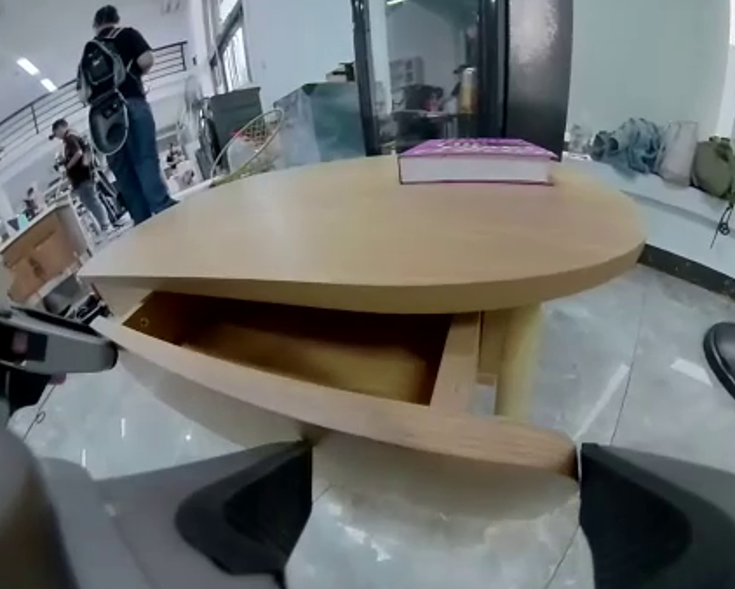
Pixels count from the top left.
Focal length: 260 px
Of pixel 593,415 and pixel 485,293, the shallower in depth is pixel 485,293.
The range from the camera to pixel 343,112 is 1395 millimetres.
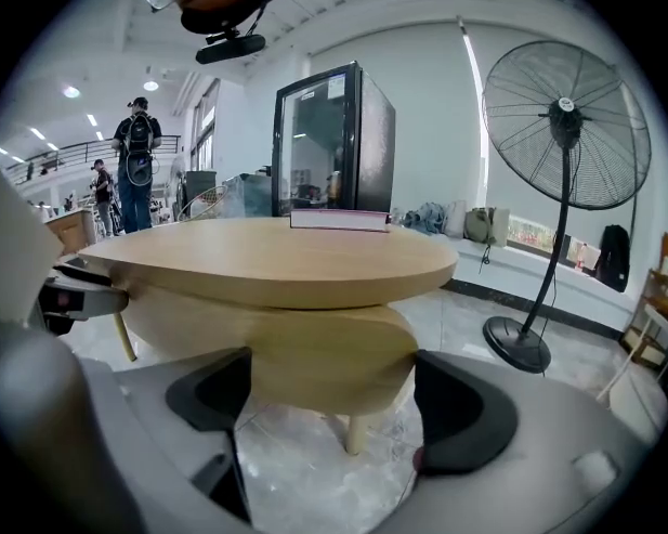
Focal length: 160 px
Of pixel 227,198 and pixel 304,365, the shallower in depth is pixel 304,365.
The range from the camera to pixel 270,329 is 67 millimetres.
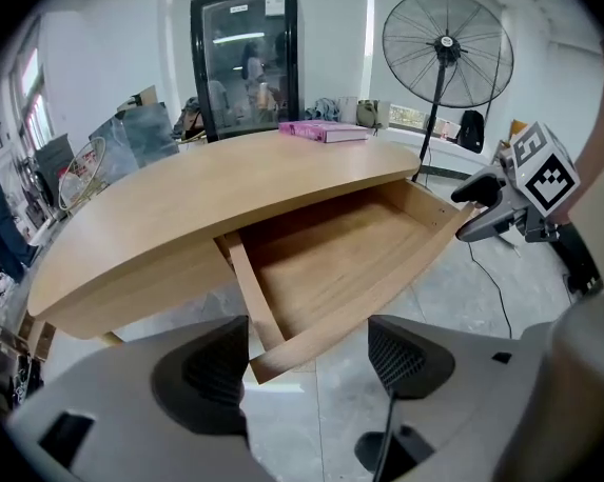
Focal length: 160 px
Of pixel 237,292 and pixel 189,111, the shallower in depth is pixel 237,292.
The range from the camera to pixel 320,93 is 1102 millimetres.
